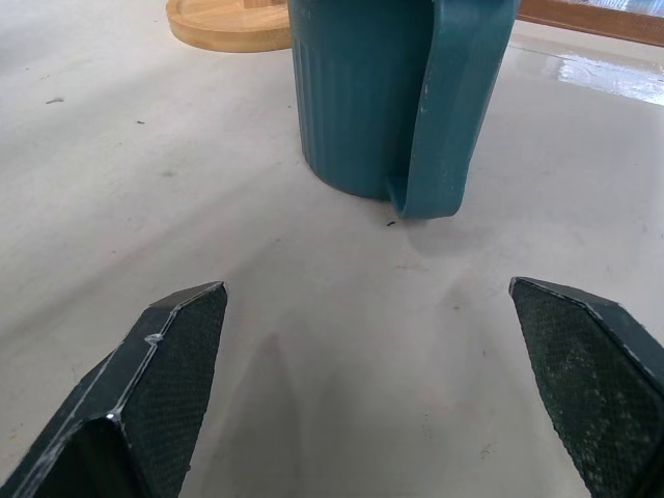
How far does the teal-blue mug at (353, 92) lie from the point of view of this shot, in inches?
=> 5.1 inches
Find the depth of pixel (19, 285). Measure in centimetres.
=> 13.2 centimetres
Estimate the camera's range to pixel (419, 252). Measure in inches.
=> 5.6 inches
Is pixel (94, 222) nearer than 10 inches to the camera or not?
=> yes
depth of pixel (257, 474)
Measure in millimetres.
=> 95 millimetres
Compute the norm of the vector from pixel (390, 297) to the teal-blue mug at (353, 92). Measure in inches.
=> 2.6 inches
